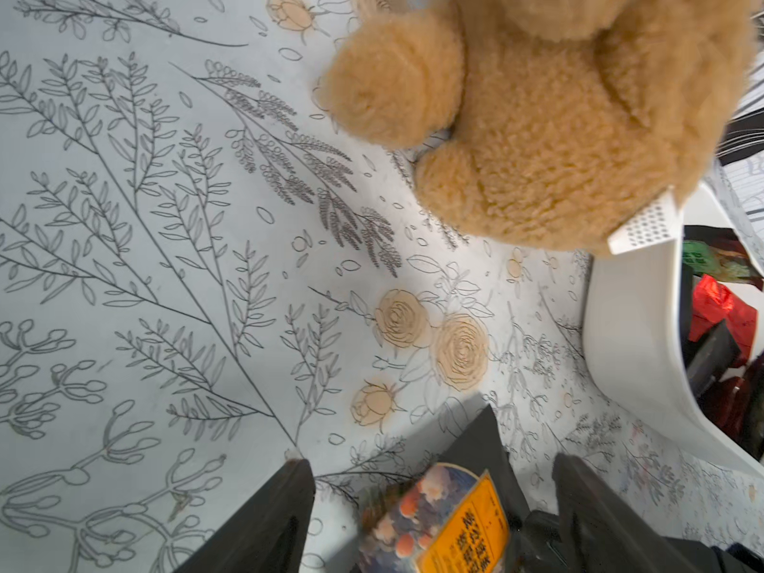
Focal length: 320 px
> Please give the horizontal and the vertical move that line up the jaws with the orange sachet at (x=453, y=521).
right: 1.2 cm, down: 5.9 cm
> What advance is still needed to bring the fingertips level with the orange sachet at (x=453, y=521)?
about 2.0 cm
